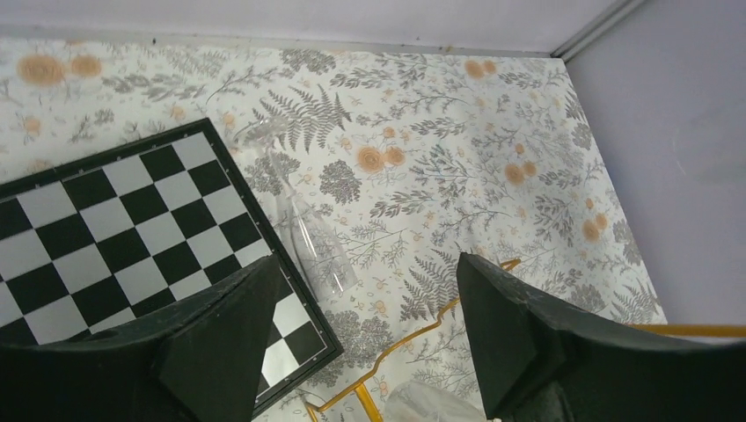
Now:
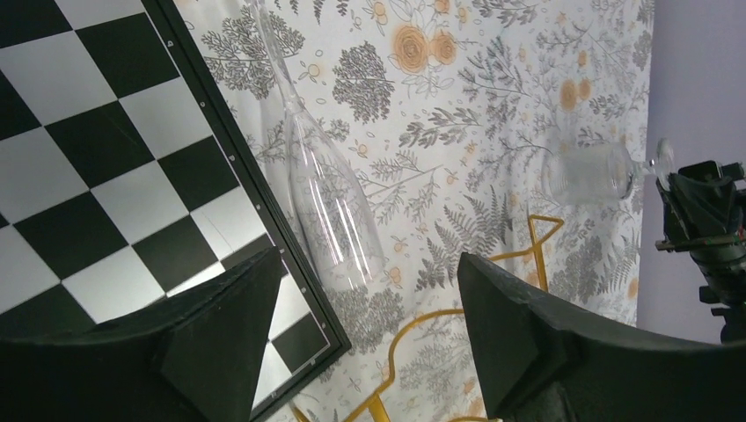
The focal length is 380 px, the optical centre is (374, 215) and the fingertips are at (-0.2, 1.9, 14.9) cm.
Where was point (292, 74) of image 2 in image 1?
[293, 181]
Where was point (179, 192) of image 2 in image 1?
[229, 241]
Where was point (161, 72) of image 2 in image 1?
[222, 183]
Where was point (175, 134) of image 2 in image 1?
[228, 212]
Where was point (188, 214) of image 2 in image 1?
[233, 254]
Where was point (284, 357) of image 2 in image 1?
[293, 351]
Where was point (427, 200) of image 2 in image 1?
[399, 252]
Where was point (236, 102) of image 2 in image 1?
[262, 198]
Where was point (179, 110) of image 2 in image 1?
[230, 200]
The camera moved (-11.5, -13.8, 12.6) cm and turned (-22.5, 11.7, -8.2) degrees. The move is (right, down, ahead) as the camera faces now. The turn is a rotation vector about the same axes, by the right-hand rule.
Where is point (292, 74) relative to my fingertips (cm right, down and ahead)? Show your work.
Same point in image 1: (293, 181)
Lens distortion: small
With the camera's turn undone = (293, 181) rotated by (22.5, -11.7, 8.2) degrees = (208, -14)
Parallax in y = -14 - 74 = -88 px
Pixels from centre = -14 - 215 = -229 px
Depth = (focal length * move down - pixels from centre * move ahead) / parallax = (380 * (-13.8) - (-229) * 12.6) / (-88) = (-5244 - (-2885.4)) / (-88) = -2358.6 / (-88) = 26.8 cm
Right of the camera = (x - centre x) * depth / focal length = (292 - 374) * 26.8 / 380 = -5.8 cm
Down from the camera = (y - centre y) * depth / focal length = (74 - 215) * 26.8 / 380 = -9.9 cm
Offset = (right, down, depth) - fingertips = (-5.8, -9.9, 26.8) - (-0.2, 1.9, 14.9) = (-5.6, -11.8, 11.9) cm
If I closed now, would that point be between the fingertips? no
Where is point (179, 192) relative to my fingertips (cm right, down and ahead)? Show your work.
Same point in image 1: (229, 241)
Lens distortion: small
With the camera's turn undone = (229, 241) rotated by (22.5, -11.7, 8.2) degrees = (125, 49)
Parallax in y = 49 - 192 = -143 px
Pixels from centre = 49 - 215 = -166 px
Depth = (focal length * move down - pixels from centre * move ahead) / parallax = (380 * (-13.8) - (-166) * 12.6) / (-143) = (-5244 - (-2091.6)) / (-143) = -3152.4 / (-143) = 22.0 cm
Right of the camera = (x - centre x) * depth / focal length = (179 - 374) * 22.0 / 380 = -11.3 cm
Down from the camera = (y - centre y) * depth / focal length = (192 - 215) * 22.0 / 380 = -1.3 cm
Offset = (right, down, depth) - fingertips = (-11.3, -1.3, 22.0) - (-0.2, 1.9, 14.9) = (-11.1, -3.2, 7.1) cm
If I closed now, would that point be between the fingertips? no
